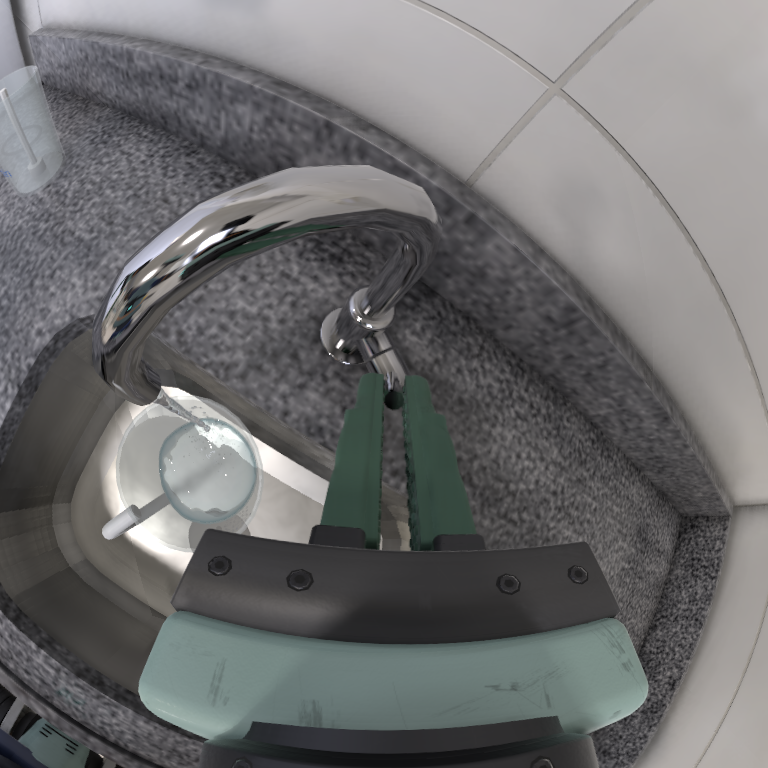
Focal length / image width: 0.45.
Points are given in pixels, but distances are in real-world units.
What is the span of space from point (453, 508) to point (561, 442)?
260 millimetres

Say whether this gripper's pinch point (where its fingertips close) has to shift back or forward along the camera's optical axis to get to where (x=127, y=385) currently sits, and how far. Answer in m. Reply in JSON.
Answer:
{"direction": "back", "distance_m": 0.080}

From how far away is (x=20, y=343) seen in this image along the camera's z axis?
0.485 feet

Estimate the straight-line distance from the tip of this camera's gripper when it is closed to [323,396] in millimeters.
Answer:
73

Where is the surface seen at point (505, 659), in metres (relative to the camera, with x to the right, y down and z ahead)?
(0.018, 0.041, 0.037)

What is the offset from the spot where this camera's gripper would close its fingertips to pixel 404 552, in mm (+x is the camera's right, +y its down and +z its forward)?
(-1, 29, -109)

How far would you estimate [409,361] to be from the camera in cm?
25.3

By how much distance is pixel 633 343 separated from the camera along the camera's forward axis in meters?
0.229

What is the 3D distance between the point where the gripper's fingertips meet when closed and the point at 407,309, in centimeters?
11.3

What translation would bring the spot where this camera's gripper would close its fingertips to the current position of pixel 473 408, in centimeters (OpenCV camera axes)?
(6.6, 1.6, 9.7)

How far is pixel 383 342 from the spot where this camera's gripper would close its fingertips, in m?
0.043

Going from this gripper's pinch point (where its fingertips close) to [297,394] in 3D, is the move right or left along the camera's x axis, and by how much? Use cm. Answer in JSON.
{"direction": "left", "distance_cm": 6.1}

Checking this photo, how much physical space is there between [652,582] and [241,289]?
60.2 cm

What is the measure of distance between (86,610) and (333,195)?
39.5 cm

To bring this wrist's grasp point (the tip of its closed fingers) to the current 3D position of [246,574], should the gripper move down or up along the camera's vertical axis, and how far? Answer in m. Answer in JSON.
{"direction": "down", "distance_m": 0.031}

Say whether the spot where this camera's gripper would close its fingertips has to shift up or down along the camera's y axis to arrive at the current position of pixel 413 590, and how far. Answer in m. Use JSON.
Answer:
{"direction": "down", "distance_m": 0.032}

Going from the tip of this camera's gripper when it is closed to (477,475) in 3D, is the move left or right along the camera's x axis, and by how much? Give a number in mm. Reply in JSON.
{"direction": "right", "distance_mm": 68}

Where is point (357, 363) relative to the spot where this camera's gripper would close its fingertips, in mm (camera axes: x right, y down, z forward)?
(-23, -17, 64)

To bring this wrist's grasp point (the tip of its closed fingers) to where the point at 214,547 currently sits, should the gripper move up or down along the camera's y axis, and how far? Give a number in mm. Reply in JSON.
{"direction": "down", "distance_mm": 28}

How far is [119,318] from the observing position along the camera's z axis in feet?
0.202
